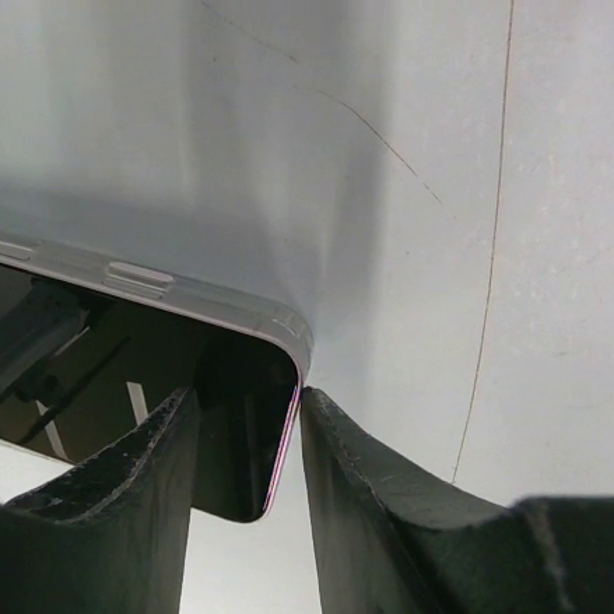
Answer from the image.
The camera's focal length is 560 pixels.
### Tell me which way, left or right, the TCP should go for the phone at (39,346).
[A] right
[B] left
[B] left

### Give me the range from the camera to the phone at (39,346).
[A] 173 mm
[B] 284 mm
[A] 173 mm

